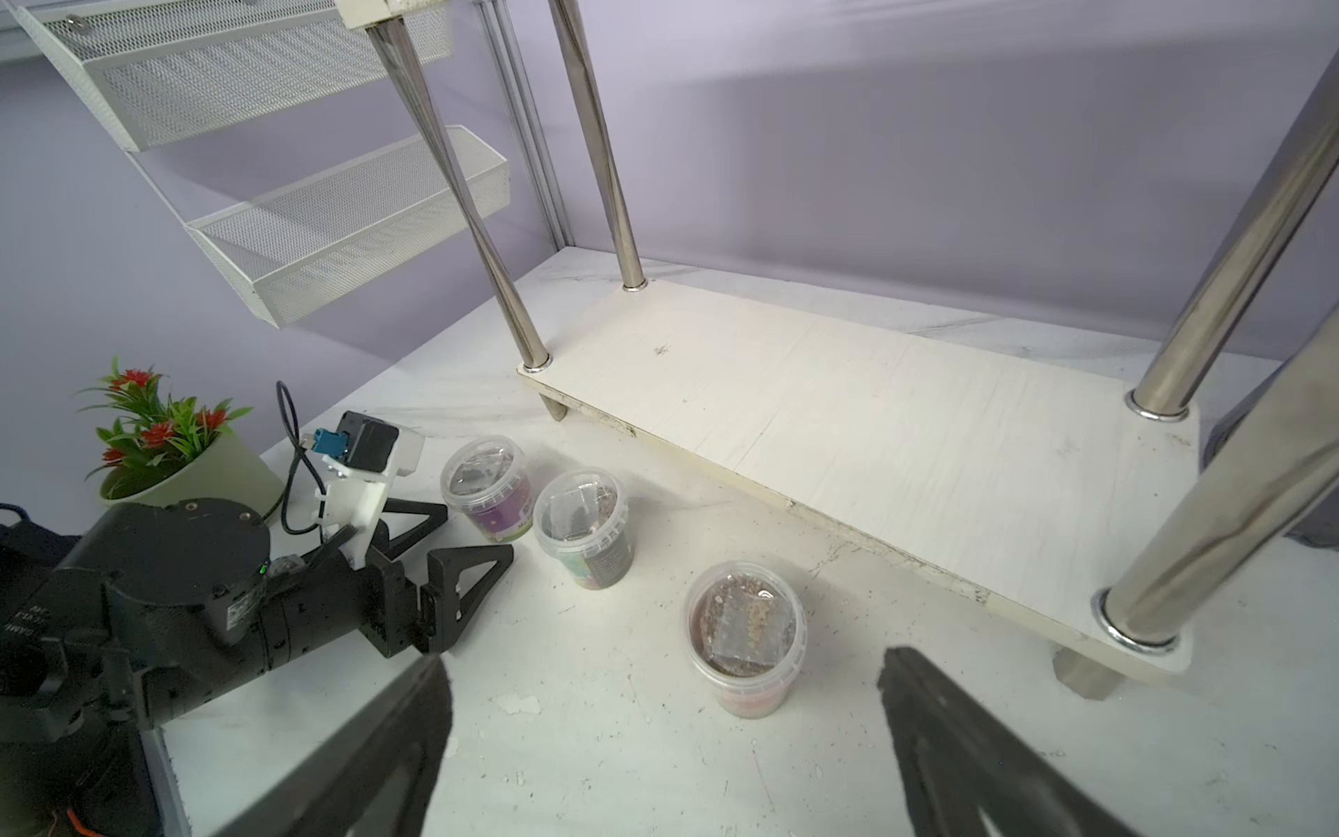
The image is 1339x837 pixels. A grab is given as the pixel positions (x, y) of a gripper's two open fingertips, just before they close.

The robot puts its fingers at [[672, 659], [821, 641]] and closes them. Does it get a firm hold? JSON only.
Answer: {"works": true}

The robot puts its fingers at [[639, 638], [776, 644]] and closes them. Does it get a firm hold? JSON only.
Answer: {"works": false, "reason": "finger_hits_object"}

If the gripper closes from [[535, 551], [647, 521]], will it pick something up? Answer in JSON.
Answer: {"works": true}

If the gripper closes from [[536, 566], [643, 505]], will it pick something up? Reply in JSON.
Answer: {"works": true}

